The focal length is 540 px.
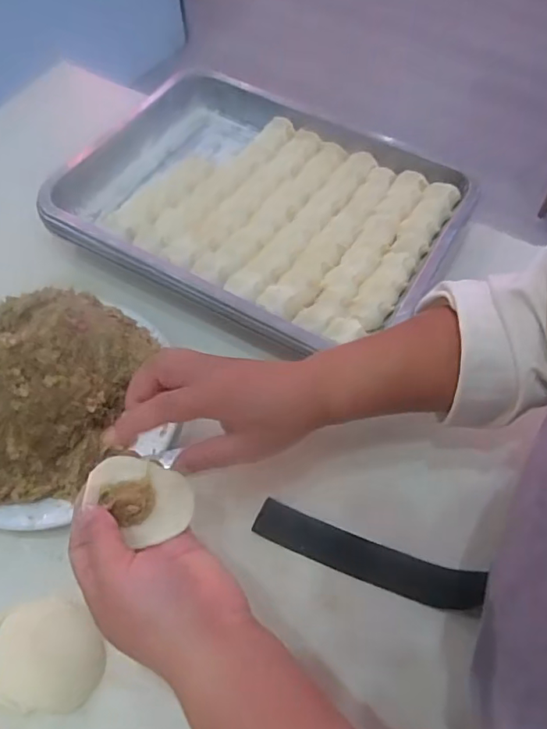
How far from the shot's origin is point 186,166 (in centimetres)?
57.9

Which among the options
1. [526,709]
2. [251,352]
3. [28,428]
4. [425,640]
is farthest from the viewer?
[251,352]

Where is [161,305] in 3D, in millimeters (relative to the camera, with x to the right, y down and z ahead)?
(-114, -60, 548)

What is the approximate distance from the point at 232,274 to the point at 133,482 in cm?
24.4

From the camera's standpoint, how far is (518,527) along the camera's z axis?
264mm

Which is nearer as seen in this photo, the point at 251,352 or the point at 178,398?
the point at 178,398

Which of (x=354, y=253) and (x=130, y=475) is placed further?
(x=354, y=253)

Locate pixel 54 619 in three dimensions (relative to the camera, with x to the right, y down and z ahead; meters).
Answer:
(-0.155, 0.181, 0.376)

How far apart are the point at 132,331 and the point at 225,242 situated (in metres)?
0.13

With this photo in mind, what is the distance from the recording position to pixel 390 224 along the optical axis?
548 mm

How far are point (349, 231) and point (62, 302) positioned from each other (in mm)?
282

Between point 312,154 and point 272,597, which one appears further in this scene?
point 312,154

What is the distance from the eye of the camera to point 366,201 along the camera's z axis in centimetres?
56.3

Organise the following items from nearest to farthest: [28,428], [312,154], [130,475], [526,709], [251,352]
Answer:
[526,709] < [130,475] < [28,428] < [251,352] < [312,154]

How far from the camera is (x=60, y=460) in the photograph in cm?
45.1

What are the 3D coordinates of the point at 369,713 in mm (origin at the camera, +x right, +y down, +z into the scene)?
(67, 245, 365)

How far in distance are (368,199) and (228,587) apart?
16.58 inches

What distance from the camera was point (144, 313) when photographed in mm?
550

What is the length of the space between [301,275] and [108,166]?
25.8cm

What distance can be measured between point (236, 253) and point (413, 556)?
1.038ft

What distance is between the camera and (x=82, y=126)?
716 mm

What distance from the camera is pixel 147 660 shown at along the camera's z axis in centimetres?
26.3

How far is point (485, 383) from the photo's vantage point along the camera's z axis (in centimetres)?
35.2
